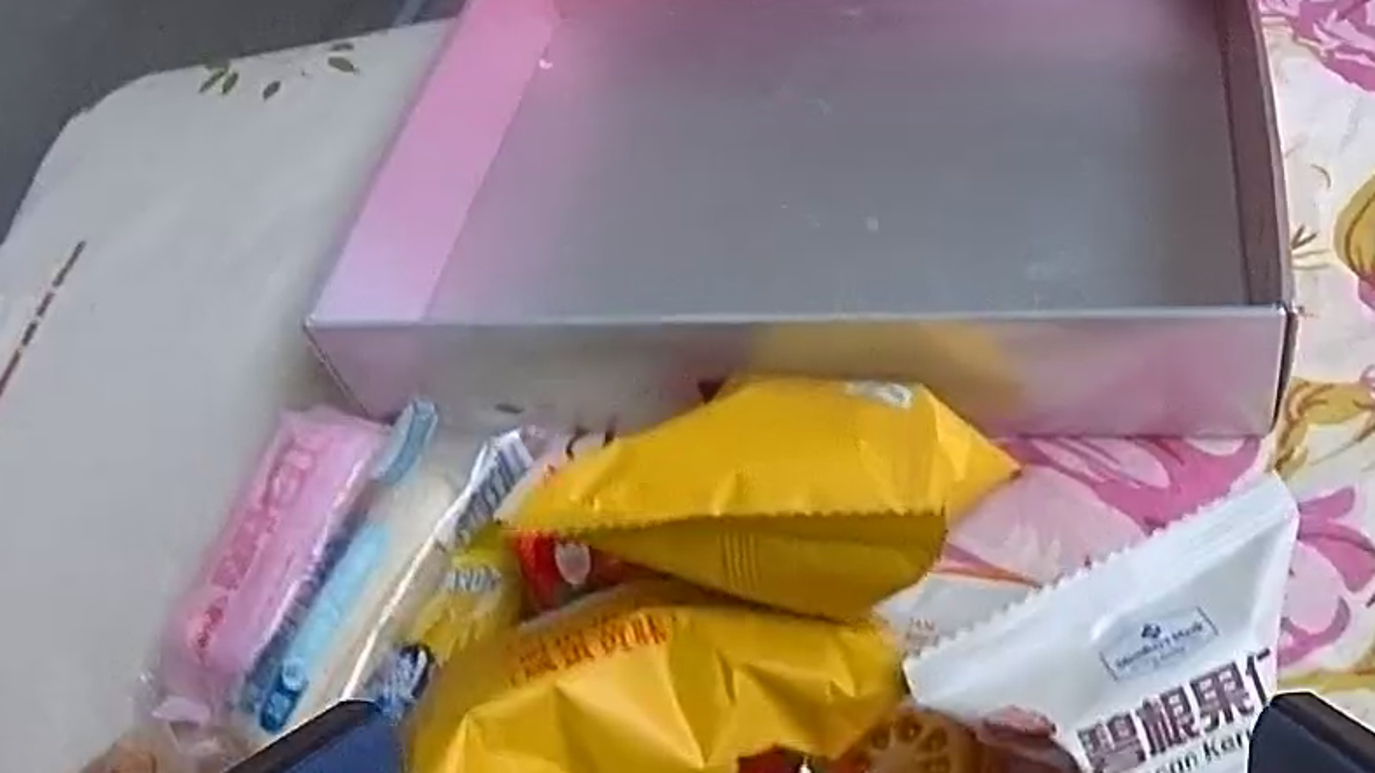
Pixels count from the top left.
how wide the yellow bag at (x=795, y=494) is (cm)? No need to be exact. Reply in plain English.
Answer: Probably around 4 cm.
Estimate the distance between the camera and the yellow bag at (x=795, y=494). Use cm. No need to be exact. Reply in plain English.
Answer: 22 cm from the camera.
